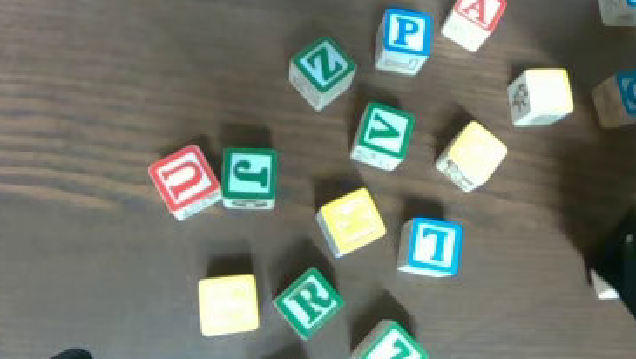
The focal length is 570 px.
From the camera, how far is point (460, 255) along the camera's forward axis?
0.362 m

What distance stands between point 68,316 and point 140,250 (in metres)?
0.052

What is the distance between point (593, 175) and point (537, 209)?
52 mm

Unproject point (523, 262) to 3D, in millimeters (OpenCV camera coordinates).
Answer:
(137, 55, 364)

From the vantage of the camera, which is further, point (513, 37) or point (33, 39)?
point (513, 37)

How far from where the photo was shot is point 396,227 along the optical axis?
362mm

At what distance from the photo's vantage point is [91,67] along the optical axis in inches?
14.43

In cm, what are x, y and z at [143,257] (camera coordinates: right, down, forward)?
(-10.2, 4.6, 34.4)

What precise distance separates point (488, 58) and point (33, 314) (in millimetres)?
330

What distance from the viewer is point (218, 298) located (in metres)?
0.313

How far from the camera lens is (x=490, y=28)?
366 mm

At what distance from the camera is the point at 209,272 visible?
13.60 inches

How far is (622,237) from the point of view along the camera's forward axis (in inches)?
11.79

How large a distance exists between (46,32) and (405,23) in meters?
0.225

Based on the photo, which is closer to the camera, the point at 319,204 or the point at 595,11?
the point at 319,204

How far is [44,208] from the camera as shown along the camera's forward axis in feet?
1.133

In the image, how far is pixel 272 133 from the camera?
1.207 feet

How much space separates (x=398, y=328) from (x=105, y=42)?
25.3cm

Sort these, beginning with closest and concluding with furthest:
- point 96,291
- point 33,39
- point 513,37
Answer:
1. point 96,291
2. point 33,39
3. point 513,37

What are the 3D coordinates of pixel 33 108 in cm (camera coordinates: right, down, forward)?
(-17.0, -4.2, 35.8)

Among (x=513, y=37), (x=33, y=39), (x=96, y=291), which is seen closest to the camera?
(x=96, y=291)

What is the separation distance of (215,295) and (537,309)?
0.205 metres
